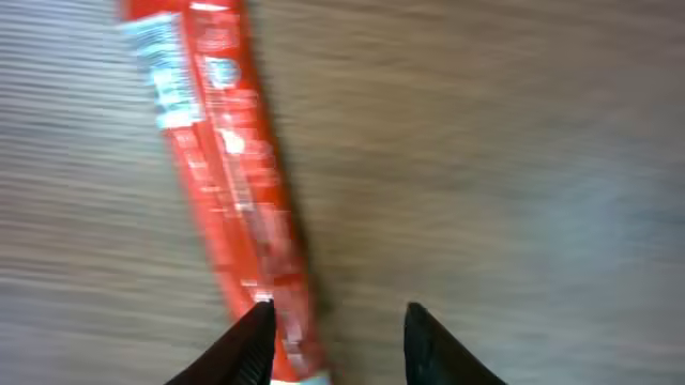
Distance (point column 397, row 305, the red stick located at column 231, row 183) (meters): 0.068
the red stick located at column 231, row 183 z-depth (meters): 0.106
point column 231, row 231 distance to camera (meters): 0.108
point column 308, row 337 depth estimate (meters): 0.116
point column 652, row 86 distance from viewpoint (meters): 0.105
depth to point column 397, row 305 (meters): 0.118
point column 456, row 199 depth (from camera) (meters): 0.111
